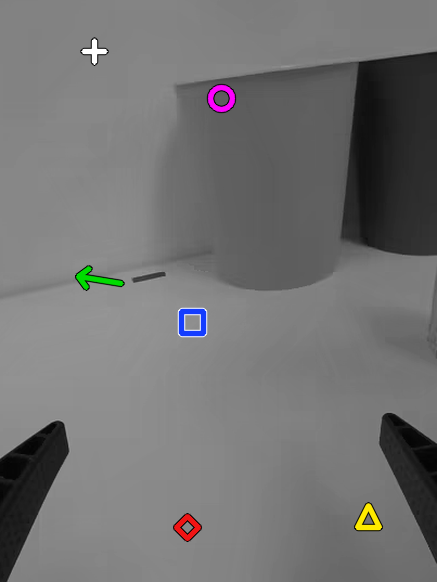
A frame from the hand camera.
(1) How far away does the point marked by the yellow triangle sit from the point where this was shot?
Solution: 227 mm
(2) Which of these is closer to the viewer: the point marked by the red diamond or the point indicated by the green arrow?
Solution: The point marked by the red diamond
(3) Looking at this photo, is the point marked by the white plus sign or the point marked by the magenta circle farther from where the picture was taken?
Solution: The point marked by the white plus sign
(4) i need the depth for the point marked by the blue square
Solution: 457 mm
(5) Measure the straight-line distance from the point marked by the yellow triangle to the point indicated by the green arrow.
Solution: 490 mm
